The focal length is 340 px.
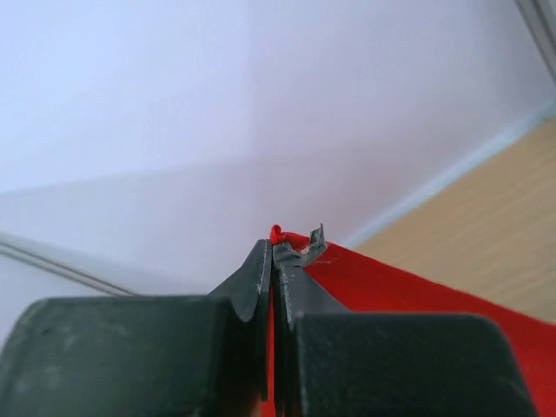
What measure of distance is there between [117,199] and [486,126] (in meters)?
0.878

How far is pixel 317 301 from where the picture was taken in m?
0.084

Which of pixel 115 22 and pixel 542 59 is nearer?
pixel 115 22

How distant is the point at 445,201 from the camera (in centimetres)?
80.0

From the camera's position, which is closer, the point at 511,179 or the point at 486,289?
the point at 486,289

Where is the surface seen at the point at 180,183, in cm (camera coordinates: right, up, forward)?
(-23.6, 5.8, 80.9)

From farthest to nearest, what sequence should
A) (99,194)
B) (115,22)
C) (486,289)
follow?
(99,194) → (486,289) → (115,22)

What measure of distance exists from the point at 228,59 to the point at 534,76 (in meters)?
0.621

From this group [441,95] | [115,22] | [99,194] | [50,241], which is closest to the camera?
[115,22]

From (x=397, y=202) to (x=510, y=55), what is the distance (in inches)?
15.45

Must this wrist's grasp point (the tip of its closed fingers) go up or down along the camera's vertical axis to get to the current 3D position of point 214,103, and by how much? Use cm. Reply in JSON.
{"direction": "up", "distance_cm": 22.9}

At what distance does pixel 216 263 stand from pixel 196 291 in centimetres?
15.2

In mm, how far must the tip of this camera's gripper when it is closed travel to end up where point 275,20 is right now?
564

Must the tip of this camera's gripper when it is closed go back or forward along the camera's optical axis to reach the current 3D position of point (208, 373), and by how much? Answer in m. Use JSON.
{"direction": "back", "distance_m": 0.115}

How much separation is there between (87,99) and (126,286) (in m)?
0.604

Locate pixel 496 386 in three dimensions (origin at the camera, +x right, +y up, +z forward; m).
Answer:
(0.019, -0.016, 0.030)

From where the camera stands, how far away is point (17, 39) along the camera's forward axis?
59.0 centimetres

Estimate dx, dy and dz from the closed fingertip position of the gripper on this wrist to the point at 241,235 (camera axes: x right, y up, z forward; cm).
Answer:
(-9.9, -5.8, 78.4)

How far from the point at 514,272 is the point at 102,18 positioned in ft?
2.801

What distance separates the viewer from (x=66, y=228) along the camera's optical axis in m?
0.879

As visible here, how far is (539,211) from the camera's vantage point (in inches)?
24.99

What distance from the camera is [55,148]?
727 mm

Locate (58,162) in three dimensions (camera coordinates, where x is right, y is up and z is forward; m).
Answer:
(-0.492, 0.101, 0.752)

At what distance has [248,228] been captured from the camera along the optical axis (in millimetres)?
916

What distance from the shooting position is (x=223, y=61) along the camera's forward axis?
0.634 metres

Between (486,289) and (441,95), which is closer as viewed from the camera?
(486,289)

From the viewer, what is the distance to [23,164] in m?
0.749
